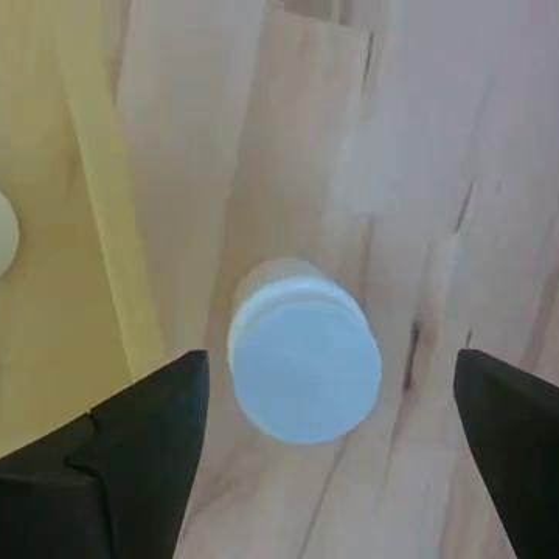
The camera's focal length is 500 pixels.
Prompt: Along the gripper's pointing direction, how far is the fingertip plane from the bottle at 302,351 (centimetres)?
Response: 0.8 cm or so.

